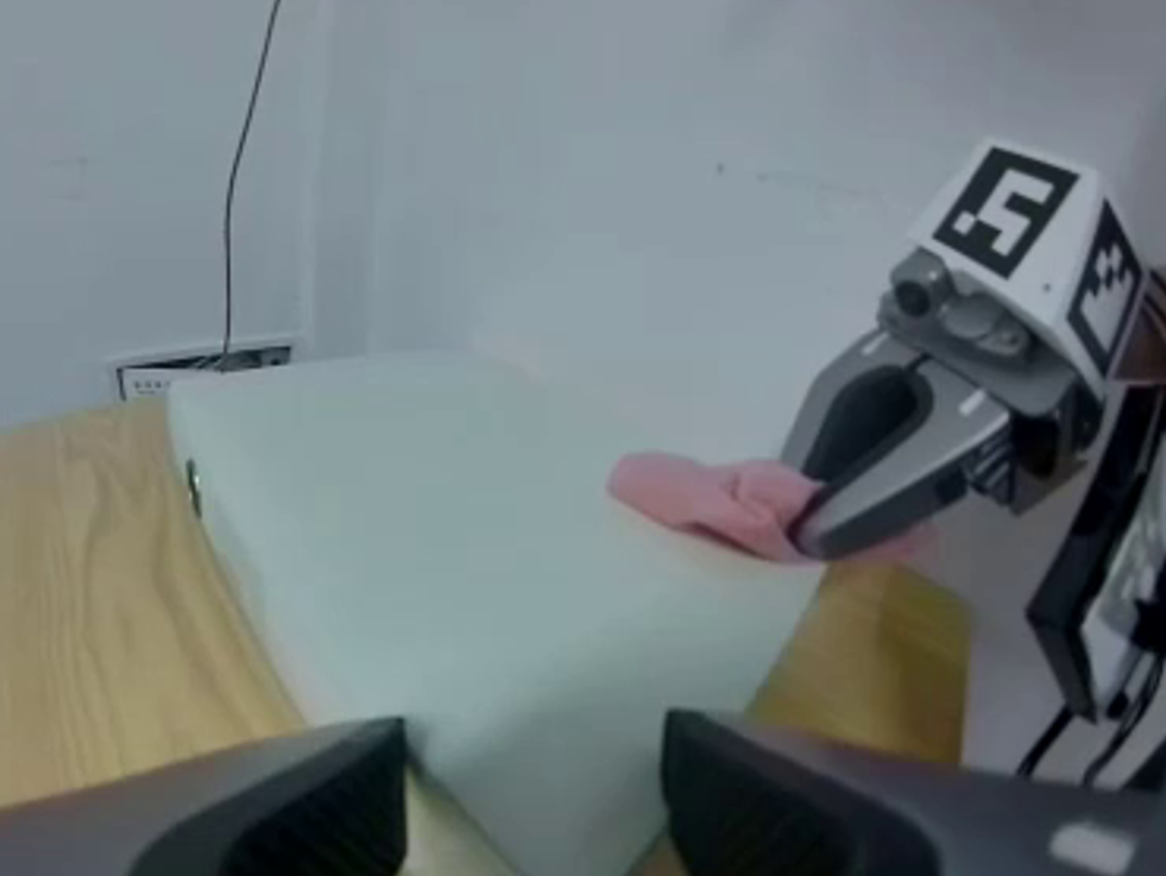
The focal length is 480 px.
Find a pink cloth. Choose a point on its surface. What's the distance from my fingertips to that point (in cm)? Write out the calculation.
Where the fingertips would meet: at (557, 703), depth ≈ 11.0 cm
Pink cloth: at (745, 505), depth ≈ 19.2 cm
Ahead = object depth - fingertip depth = 19.2 - 11.0 = 8.2 cm
Right of the fingertips ≈ 8.5 cm
Down from the fingertips ≈ -4.4 cm
Straight-line distance = √(ahead² + right² + down²) = √(8.2² + 8.5² + (-4.4)²) = 12.6 cm
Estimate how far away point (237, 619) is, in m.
0.190
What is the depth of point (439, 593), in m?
0.123
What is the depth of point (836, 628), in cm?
24.6
